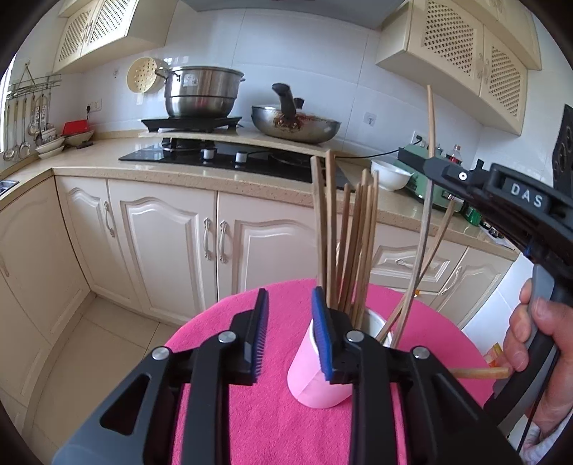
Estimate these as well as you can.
**Question:** Do you think the cup @ <315, 376> or point <145, 298> is closer to the camera?
**Answer:** The cup @ <315, 376>.

**Question:** What's the camera depth reading for the pink cloth @ <251, 411>? A rough figure will do.
**Answer:** 7 inches.

**Question:** Checking: how far is point <203, 212> from my camera right now? A rough figure will do.
**Answer:** 22 inches.

**Question:** Give me the depth of point <229, 66>. A rough figure will do.
**Answer:** 31 inches.

**Question:** Distance from camera to point <162, 175> minus distance to point <320, 328>: what is it? A rough figure will do.
**Answer:** 16 inches.

**Question:** farther from camera: point <324, 289> than point <437, 106>? True or false?
**Answer:** False.

